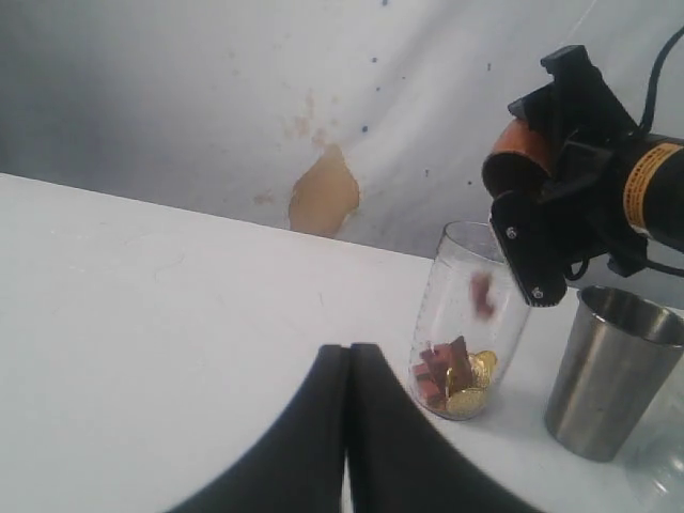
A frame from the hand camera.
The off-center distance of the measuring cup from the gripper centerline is 9.2 cm to the right.
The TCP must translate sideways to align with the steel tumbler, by 20.0 cm to the right.
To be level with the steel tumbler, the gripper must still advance 23.4 cm.
